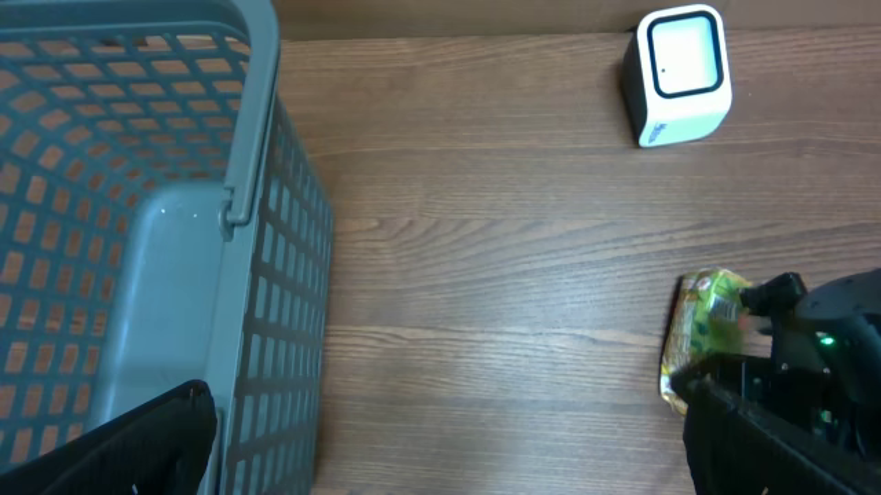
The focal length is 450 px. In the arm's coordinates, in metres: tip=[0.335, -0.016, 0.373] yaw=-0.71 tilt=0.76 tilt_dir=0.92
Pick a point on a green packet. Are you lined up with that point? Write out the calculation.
Green packet: at (710, 321)
Spot straight below the gripper: (460, 391)
Offset right in the picture ≈ 0.239 m
Offset up in the picture ≈ 0.067 m
Picture right, in the arm's axes = (cos(yaw), sin(yaw)) = (cos(-0.71), sin(-0.71)) = (0.758, -0.652)
Picture up, in the arm's axes = (-sin(yaw), cos(yaw)) = (0.652, 0.758)
Move = offset right × picture right + offset up × picture up = 0.239 × (0.758, -0.652) + 0.067 × (0.652, 0.758) = (0.225, -0.105) m
Goal = tip + move = (0.335, -0.016) + (0.225, -0.105) = (0.560, -0.121) m
Length of the move = √(0.225² + (-0.105)²) = 0.248 m
Lined up (within 0.02 m)? 0.248 ≥ 0.02, so no
